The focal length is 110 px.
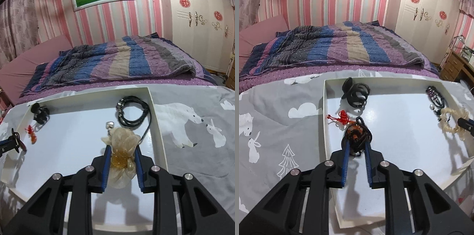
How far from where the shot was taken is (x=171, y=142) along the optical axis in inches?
6.48

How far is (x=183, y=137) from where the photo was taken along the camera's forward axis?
6.49 inches

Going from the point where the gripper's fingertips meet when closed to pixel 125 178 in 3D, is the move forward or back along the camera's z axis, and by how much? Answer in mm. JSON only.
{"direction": "back", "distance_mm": 18}

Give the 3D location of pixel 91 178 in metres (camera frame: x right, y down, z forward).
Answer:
(-0.018, 0.042, 0.068)

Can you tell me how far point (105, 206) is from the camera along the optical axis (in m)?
0.117

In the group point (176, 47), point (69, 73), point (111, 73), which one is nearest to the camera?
point (111, 73)

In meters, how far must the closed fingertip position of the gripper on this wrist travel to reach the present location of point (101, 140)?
0.071

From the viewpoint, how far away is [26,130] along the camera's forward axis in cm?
23.3

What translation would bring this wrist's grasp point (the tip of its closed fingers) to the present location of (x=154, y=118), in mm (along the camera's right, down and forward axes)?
(54, -37, 48)

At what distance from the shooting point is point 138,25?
1.754m

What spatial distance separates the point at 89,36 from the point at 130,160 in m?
2.807

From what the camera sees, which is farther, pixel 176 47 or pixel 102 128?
pixel 176 47

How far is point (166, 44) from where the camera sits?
1.319m

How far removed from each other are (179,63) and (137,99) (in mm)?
750

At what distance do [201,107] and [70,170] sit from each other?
0.291 m

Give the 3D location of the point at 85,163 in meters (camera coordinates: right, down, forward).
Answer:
(-0.054, 0.075, 0.167)

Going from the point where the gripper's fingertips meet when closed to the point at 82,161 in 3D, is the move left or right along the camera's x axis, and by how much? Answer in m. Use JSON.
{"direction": "left", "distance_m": 0.066}

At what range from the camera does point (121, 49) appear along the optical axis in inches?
47.20

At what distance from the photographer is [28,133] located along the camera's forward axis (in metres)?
0.219

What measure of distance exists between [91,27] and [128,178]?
2798 millimetres

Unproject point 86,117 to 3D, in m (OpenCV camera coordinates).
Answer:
(-0.067, -0.001, 0.234)

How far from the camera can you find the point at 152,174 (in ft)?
0.224

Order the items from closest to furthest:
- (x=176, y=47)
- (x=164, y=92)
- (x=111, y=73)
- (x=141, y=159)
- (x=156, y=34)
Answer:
1. (x=141, y=159)
2. (x=164, y=92)
3. (x=111, y=73)
4. (x=176, y=47)
5. (x=156, y=34)

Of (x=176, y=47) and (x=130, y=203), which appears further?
(x=176, y=47)

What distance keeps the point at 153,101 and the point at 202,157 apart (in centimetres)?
15.6

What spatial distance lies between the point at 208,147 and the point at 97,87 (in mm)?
800

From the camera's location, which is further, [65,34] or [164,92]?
[65,34]
